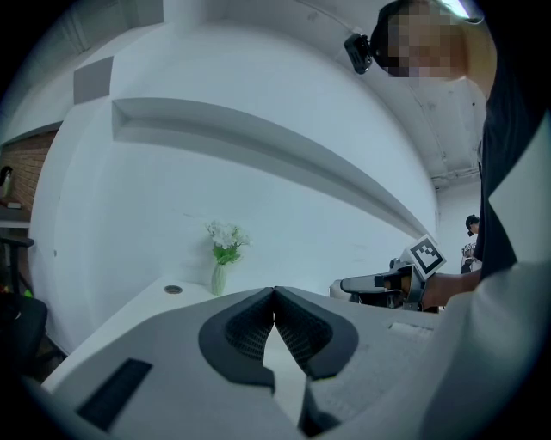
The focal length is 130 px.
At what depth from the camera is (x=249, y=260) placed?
57.6 cm

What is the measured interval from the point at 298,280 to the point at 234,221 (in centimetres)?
45.6

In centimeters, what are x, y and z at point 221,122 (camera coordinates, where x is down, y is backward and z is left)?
(-45.9, -50.2, 25.5)

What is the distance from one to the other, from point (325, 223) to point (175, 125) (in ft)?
3.251

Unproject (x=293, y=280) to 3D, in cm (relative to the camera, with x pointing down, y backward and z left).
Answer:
(32.5, -65.0, -9.2)

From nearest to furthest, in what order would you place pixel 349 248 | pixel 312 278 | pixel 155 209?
pixel 155 209 → pixel 312 278 → pixel 349 248

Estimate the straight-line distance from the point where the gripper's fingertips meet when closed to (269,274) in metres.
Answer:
0.542

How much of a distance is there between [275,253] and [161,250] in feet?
1.704

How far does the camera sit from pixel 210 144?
540 mm

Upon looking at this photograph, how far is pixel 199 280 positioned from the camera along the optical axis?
1.620 ft

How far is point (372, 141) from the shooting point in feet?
2.484

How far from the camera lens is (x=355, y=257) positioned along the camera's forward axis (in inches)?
32.95

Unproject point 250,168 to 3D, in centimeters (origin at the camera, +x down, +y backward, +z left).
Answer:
(-24.9, -60.3, 12.5)

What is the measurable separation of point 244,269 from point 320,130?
784 millimetres

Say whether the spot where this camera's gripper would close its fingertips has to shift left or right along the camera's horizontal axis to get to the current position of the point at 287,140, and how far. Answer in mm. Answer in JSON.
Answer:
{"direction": "right", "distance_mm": 51}

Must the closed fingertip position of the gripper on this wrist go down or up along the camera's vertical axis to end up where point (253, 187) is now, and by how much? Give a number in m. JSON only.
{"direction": "up", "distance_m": 0.206}

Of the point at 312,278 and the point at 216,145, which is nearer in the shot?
the point at 216,145

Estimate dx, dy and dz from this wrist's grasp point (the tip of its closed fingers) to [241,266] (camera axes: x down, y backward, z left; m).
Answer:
(0.162, -0.452, 0.164)

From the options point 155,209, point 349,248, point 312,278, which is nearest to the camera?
point 155,209

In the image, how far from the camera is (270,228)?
2.035 feet

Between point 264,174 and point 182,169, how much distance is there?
392mm

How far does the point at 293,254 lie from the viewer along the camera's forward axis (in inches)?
25.83

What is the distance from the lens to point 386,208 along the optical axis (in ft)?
3.416

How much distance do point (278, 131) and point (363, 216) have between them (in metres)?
0.845

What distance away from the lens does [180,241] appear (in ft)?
1.570

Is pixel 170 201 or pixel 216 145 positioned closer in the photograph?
pixel 170 201
